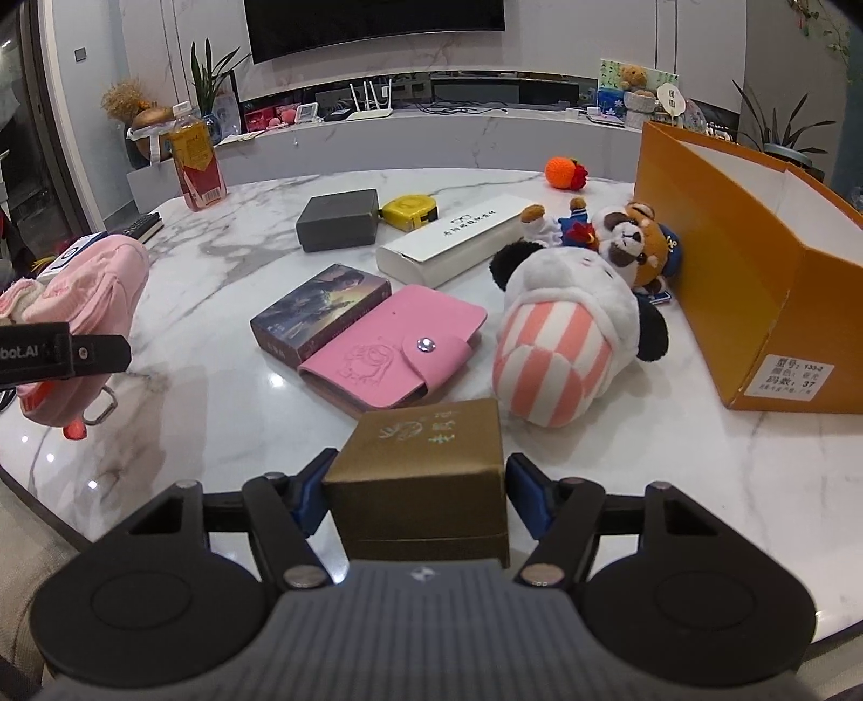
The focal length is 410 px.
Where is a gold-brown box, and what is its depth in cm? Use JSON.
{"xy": [421, 479], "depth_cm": 10.4}
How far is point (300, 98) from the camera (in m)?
1.70
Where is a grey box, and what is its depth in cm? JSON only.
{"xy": [339, 218], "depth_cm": 35.1}
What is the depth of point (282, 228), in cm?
43.0
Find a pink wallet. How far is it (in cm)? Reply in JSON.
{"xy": [393, 351], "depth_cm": 23.0}
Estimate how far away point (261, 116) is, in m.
1.71
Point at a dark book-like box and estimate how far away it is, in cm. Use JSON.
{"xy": [319, 307], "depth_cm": 26.2}
